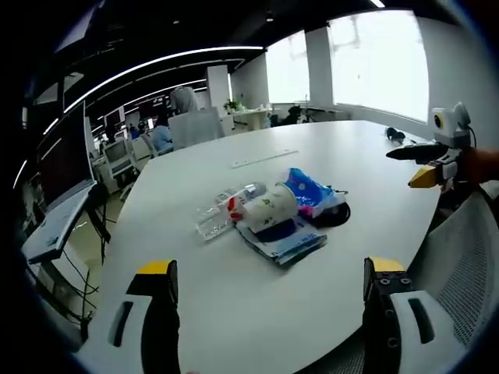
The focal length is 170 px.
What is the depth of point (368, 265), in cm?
8.5
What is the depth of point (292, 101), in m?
3.506
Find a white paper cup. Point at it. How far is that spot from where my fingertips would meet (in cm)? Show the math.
Where the fingertips would meet: pixel (262, 255), depth ≈ 12.4 cm
White paper cup: pixel (274, 206), depth ≈ 26.6 cm
Ahead = object depth - fingertip depth = 26.6 - 12.4 = 14.2 cm
Right of the fingertips ≈ 1.8 cm
Down from the fingertips ≈ -2.6 cm
Distance = sqrt(ahead^2 + right^2 + down^2) = sqrt(14.2^2 + 1.8^2 + (-2.6)^2) = 14.5 cm
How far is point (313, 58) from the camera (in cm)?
238.3
